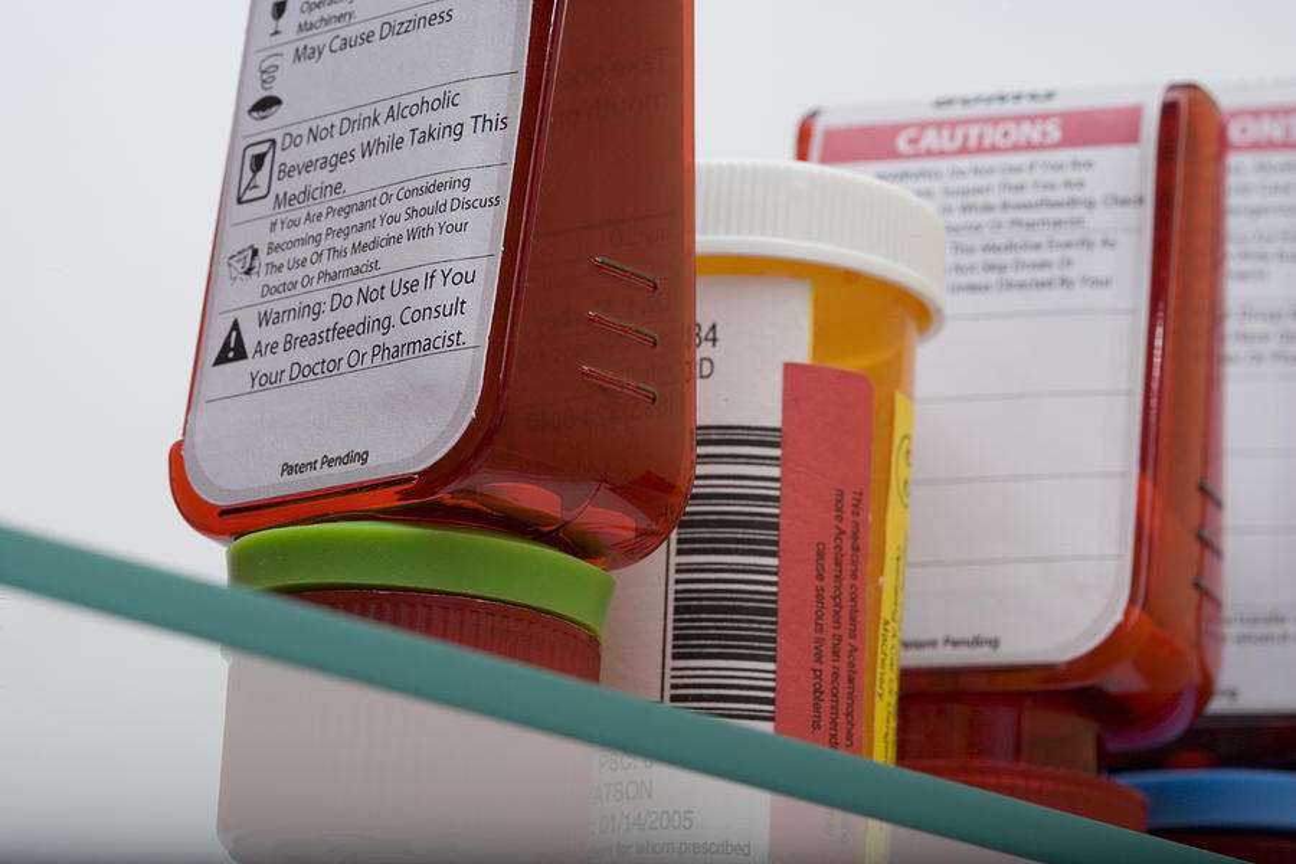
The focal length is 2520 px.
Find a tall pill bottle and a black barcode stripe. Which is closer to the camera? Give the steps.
Tall pill bottle: at (1059, 431), depth: about 34.4 cm
Black barcode stripe: at (727, 578), depth: about 28.1 cm
Depths: 28.1 < 34.4
Closer: black barcode stripe
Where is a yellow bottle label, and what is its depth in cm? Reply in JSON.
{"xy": [893, 585], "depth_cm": 29.9}
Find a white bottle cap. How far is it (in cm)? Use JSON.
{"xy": [824, 223], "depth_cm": 29.5}
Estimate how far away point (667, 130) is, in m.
0.270
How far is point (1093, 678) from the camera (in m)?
0.326
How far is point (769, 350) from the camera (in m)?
0.288
